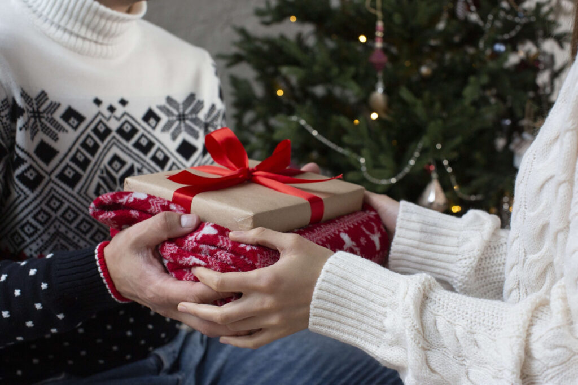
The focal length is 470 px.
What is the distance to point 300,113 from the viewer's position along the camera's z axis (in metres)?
1.54

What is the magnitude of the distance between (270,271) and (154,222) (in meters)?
0.16

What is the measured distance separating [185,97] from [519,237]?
70cm

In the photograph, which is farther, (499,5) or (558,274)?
(499,5)

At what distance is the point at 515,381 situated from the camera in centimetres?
49

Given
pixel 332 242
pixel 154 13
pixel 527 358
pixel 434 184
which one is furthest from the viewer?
pixel 154 13

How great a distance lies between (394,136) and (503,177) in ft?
1.34

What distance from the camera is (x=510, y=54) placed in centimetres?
154

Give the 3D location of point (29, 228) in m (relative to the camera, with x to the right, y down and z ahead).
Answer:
(-0.44, 0.06, 0.80)

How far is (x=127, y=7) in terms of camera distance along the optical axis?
2.96ft

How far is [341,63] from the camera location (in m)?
1.60

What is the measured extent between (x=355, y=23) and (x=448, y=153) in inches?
21.3

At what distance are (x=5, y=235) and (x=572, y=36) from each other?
0.92m

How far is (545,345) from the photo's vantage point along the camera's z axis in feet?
1.61

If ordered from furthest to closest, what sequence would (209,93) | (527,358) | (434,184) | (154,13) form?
1. (154,13)
2. (434,184)
3. (209,93)
4. (527,358)

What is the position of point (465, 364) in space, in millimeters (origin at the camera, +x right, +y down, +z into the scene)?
(200, 195, 529)

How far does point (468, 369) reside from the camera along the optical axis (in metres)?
0.53

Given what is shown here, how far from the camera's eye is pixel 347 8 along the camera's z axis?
156cm

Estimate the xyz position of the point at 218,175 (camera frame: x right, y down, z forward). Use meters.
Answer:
(-0.11, -0.03, 0.70)

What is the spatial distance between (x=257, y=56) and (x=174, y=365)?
115 cm

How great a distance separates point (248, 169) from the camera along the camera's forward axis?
688 millimetres

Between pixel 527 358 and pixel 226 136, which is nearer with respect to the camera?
pixel 527 358
